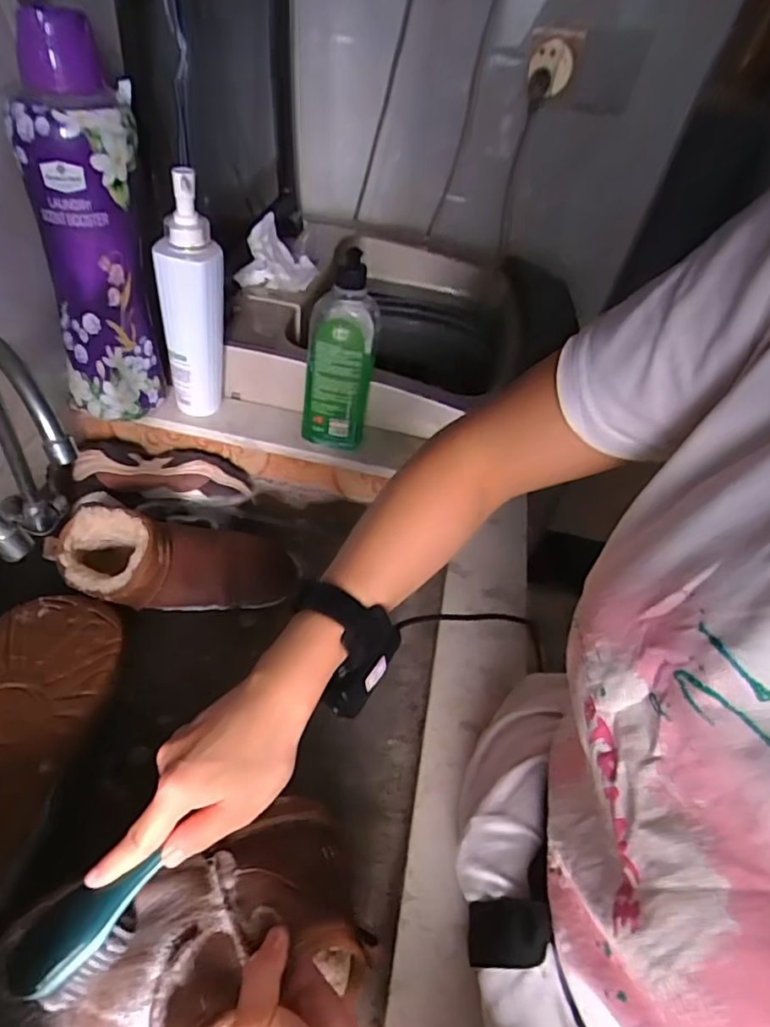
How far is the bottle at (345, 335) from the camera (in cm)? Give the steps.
Endpoints: (351, 245), (331, 447)
Real size ~ 22.1 cm
Size in the image = sqrt((351 - 331)**2 + (447 - 245)**2) = 203 px
Focal length ~ 580 px
Depth = focal length * real size / size in the image = 580 * 22.1 / 203 = 63.1 cm
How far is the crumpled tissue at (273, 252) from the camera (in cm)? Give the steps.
Endpoints: (252, 228), (304, 292)
Real size ~ 11.9 cm
Size in the image = sqrt((304 - 252)**2 + (292 - 228)**2) = 82 px
Depth = focal length * real size / size in the image = 580 * 11.9 / 82 = 84.2 cm
